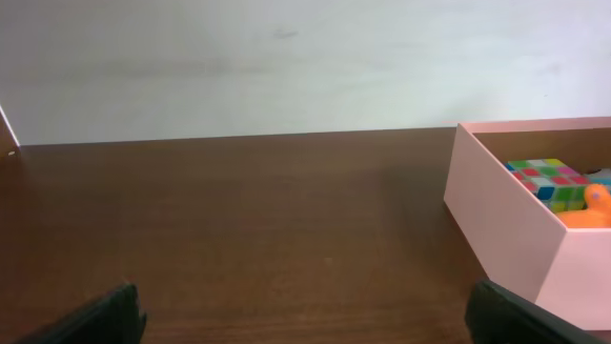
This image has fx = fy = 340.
Q1. Could you figure out which of point column 124, row 304 and the container at column 502, row 237 is farther away?
A1. container at column 502, row 237

Q2. depth from camera for the cube at column 544, row 176
(Unit: cm) Roughly is fine. Number only.
A2. 35

Q3. Where along the depth axis is point column 392, row 35, counting from the camera? (Unit: cm) Roughly is fine. Number only.
A3. 54

Q4. I'd like the distance from the camera to point column 558, row 250. (Unit: cm) Roughly is fine. Number only.
A4. 21

Q5. Tell me the distance between the camera and point column 107, row 281. (Unit: cm) Roughly is fine. Number only.
A5. 33

Q6. Can you measure point column 287, row 148 to the cube at column 544, row 176? (Unit: cm) Roughly is fine. Number only.
A6. 36

Q7. How much is the distance from the container at column 502, row 237 to the orange toy at column 598, row 202? (Unit: cm) Roughly is fine. Number only.
A7. 9

Q8. the orange toy at column 598, row 202 vs point column 287, row 148, which is further away
A8. point column 287, row 148

